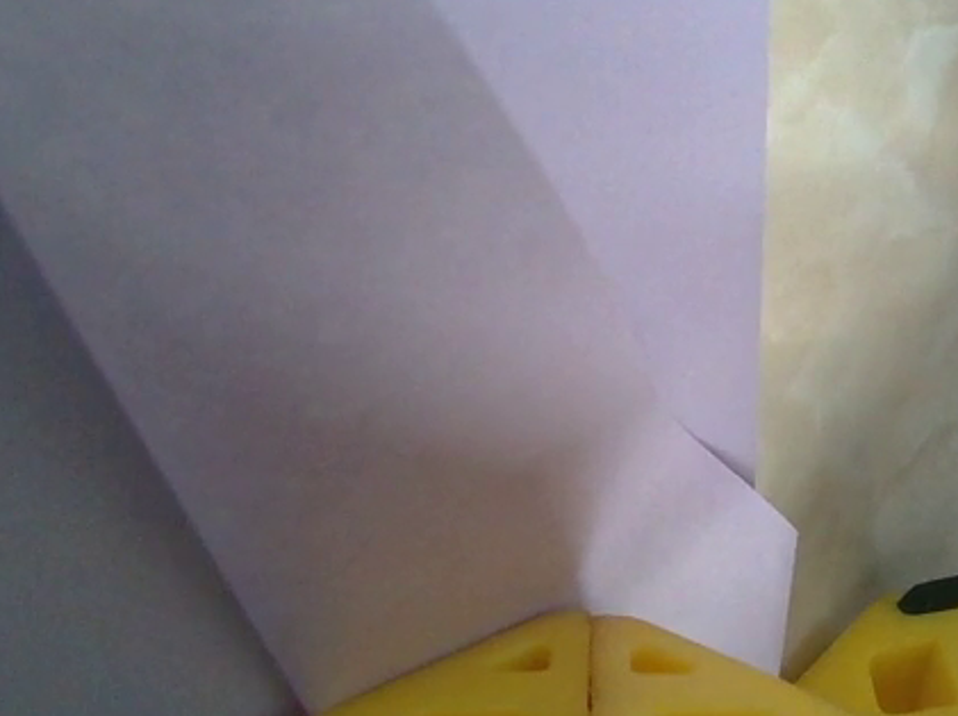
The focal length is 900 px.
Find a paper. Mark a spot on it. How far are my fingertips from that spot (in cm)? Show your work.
Where the fingertips would meet: at (588, 663), depth ≈ 9.4 cm
Paper: at (335, 294), depth ≈ 6.7 cm
Forward = object depth − fingertip depth = 6.7 − 9.4 = -2.7 cm
Right of the fingertips ≈ -1.9 cm
Down from the fingertips ≈ -3.7 cm
Total distance = √(forward² + right² + down²) = √((-2.7)² + (-1.9)² + (-3.7)²) = 5.0 cm
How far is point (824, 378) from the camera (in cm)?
11.9
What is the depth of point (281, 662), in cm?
7.0
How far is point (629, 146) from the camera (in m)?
0.08
